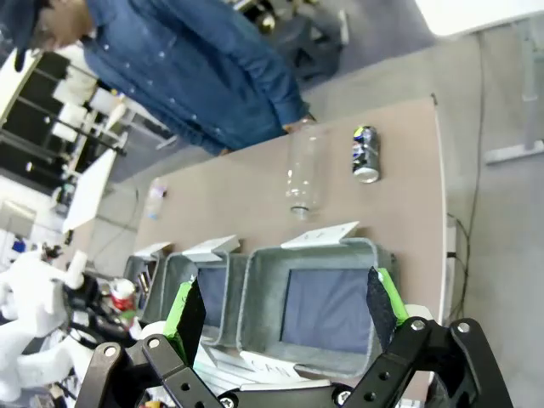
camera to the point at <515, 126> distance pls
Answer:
approximately 44.4 inches
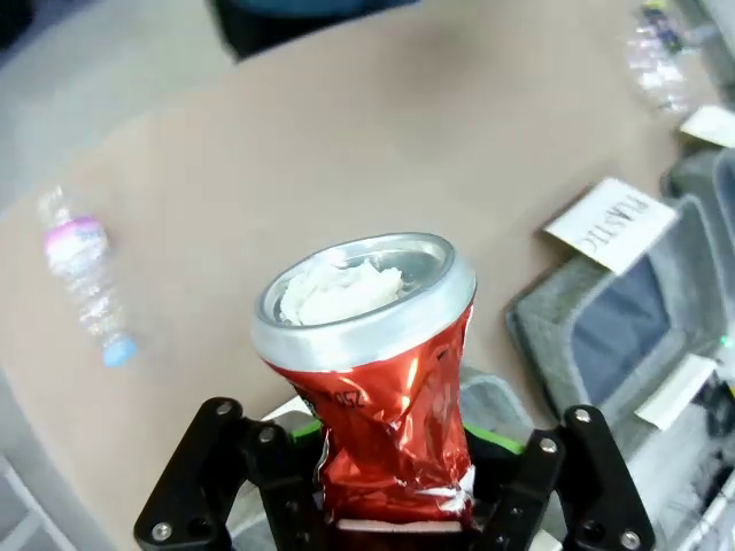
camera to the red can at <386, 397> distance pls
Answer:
approximately 3.2 inches
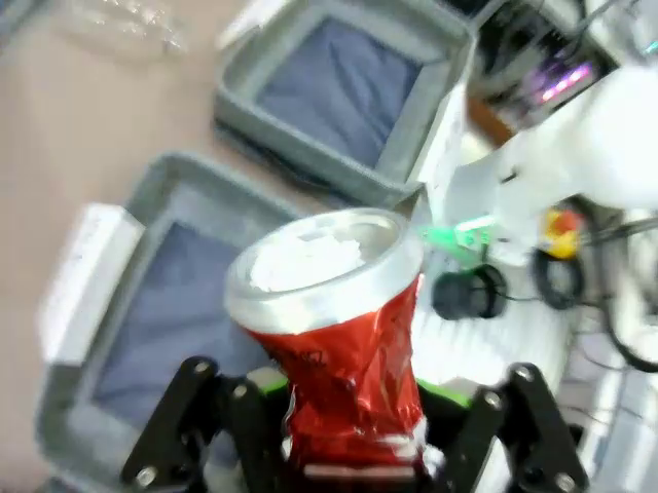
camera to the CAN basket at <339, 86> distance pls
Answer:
approximately 17.5 inches
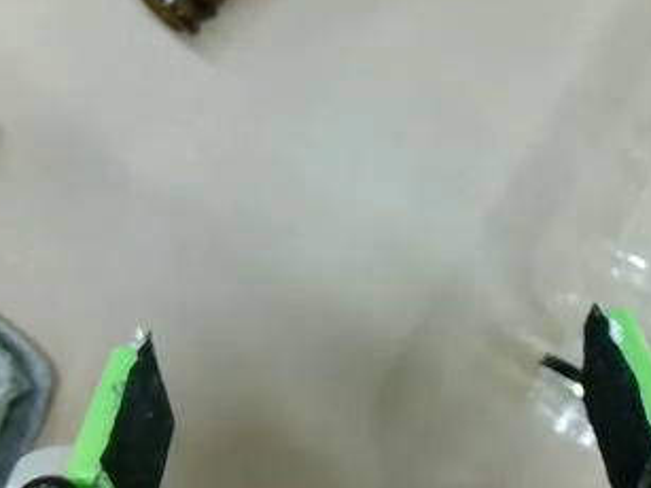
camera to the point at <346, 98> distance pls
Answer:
approximately 10.0 inches
